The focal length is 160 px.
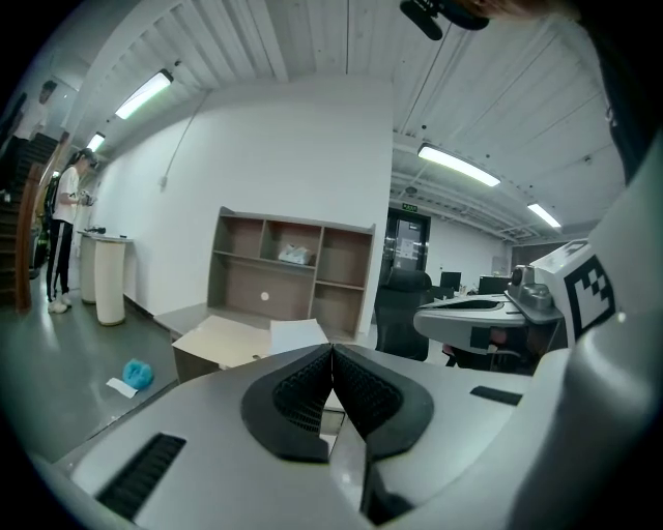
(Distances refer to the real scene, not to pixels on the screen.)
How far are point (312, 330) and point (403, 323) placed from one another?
0.719 meters

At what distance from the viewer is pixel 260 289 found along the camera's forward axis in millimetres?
901

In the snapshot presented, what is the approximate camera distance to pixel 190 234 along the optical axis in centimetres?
93.8

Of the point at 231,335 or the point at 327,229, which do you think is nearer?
the point at 231,335

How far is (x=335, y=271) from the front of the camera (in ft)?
2.917

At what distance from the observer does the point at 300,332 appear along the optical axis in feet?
2.192

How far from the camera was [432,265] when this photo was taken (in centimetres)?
338.0

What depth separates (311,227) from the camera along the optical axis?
31.65 inches

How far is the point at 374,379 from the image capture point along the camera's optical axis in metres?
0.063

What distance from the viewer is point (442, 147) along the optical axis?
154.2 centimetres

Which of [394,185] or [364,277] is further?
[394,185]

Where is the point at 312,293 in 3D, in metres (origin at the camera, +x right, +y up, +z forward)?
(-0.089, -0.129, 0.761)

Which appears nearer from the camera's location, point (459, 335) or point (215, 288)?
point (459, 335)

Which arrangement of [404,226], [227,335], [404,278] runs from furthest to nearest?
[404,226] > [404,278] > [227,335]

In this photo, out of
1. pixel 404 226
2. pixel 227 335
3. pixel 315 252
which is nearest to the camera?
pixel 227 335

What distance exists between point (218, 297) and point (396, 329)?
1214mm

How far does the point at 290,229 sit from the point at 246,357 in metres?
0.695

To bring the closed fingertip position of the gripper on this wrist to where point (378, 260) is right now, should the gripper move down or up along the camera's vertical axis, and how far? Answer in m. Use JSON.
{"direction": "up", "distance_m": 0.094}

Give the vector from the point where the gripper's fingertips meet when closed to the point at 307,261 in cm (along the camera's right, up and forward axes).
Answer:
(-12.8, 8.5, 69.1)

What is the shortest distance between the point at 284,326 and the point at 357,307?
403 millimetres

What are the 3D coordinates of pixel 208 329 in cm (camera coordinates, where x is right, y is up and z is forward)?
(-49.4, -25.4, 51.8)

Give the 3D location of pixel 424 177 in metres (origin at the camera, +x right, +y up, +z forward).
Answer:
(1.631, 1.570, 2.269)

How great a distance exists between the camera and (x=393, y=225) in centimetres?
341.2

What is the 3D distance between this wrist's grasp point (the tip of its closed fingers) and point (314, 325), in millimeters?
644

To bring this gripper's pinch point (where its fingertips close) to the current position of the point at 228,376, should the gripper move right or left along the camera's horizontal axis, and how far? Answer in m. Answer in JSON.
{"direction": "left", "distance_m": 0.052}

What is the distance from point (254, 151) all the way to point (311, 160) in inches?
17.67

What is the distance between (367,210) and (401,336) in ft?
2.956
